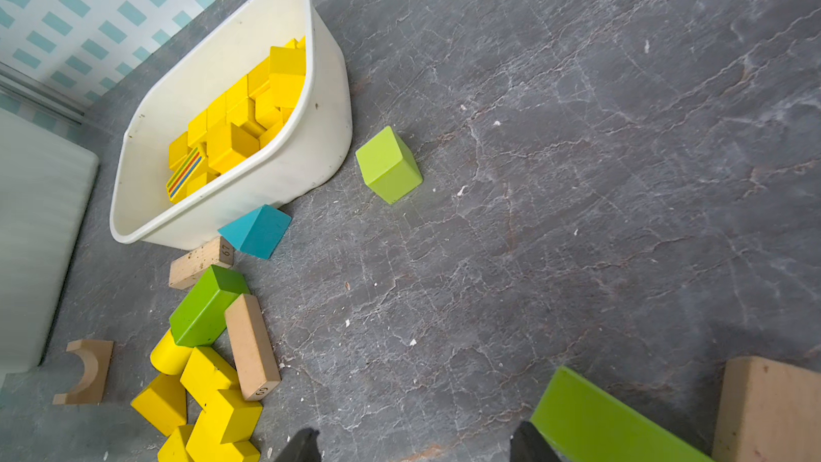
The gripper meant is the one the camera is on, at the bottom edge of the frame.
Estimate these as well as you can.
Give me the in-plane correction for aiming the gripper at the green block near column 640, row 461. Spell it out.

Right: eight centimetres / down: three centimetres.

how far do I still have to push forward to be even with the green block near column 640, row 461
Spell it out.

Two centimetres.

